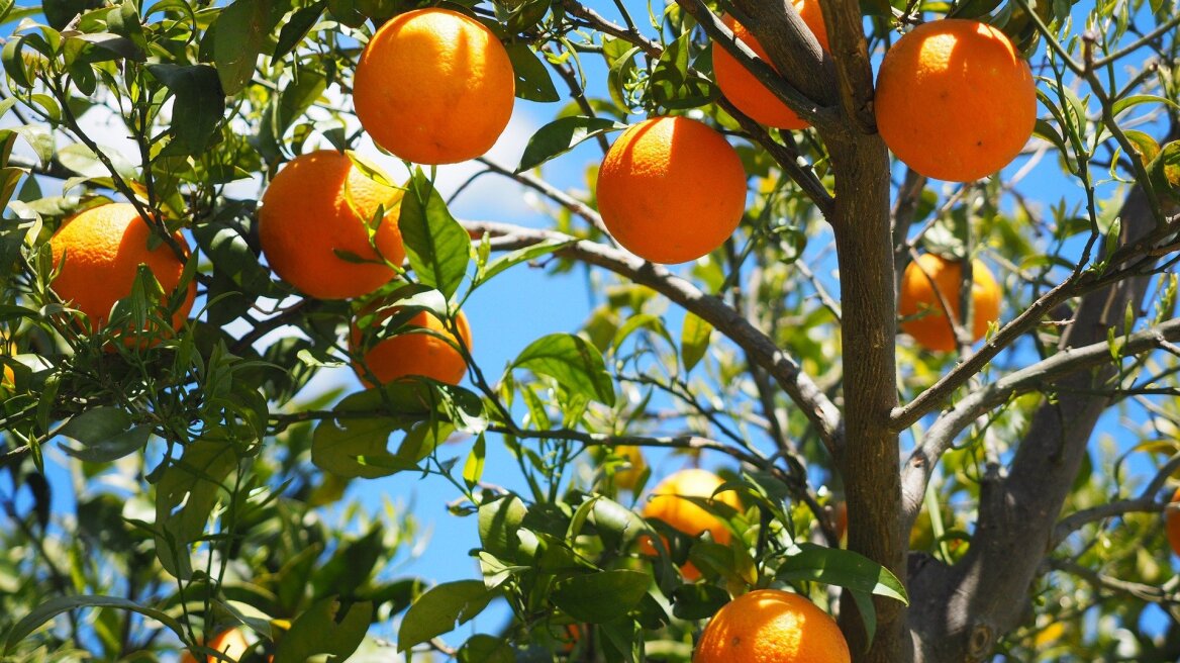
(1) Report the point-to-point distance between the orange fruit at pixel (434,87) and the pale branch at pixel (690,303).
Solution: 29cm
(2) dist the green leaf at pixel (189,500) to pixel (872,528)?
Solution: 38cm
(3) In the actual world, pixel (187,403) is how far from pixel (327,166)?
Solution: 16cm
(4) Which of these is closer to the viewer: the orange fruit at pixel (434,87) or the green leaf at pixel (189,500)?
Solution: The orange fruit
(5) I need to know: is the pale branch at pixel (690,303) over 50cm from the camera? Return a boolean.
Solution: True
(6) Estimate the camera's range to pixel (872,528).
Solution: 91cm
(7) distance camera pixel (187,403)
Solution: 83cm
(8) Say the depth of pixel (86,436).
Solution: 77cm
